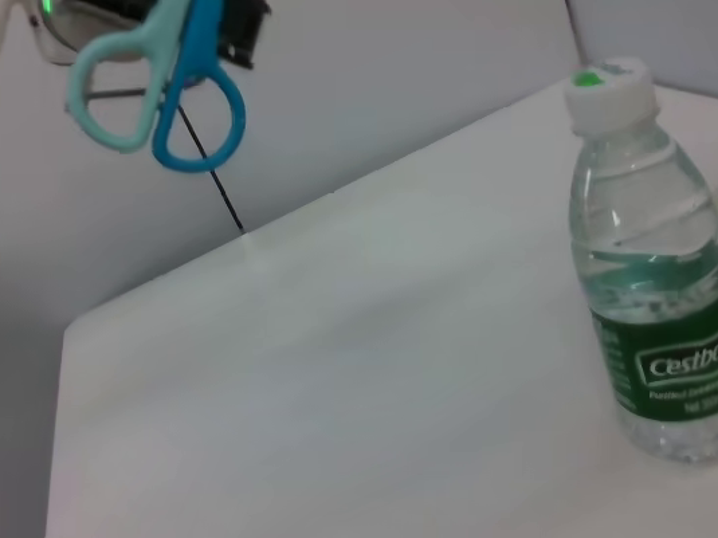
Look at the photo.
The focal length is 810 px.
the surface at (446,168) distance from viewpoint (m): 0.779
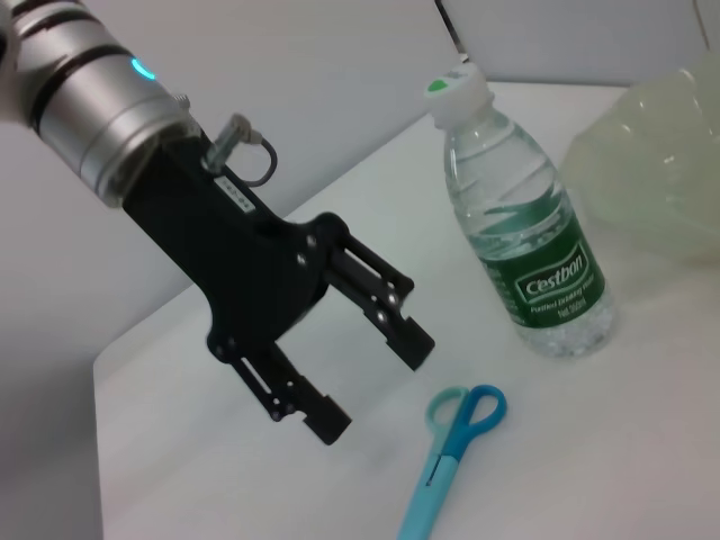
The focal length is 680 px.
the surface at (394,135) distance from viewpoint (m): 0.908
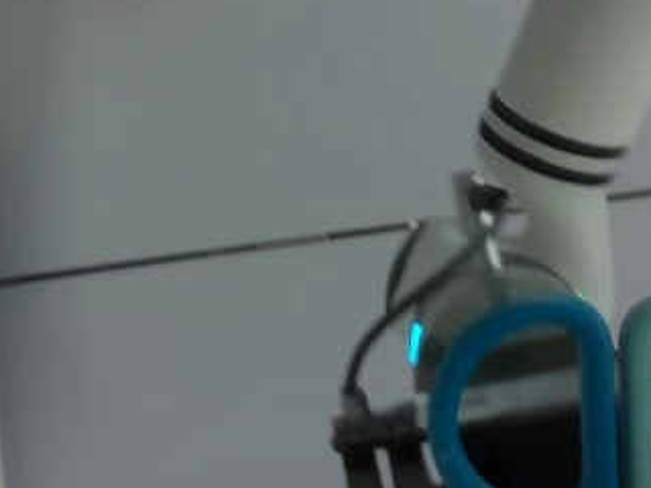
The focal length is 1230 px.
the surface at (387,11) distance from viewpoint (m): 0.729
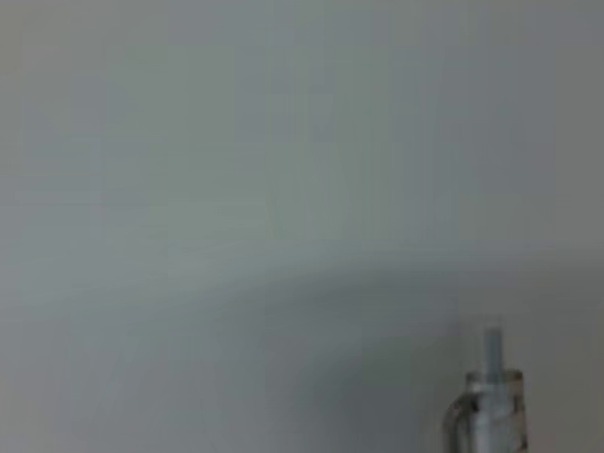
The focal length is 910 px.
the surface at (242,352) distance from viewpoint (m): 0.191
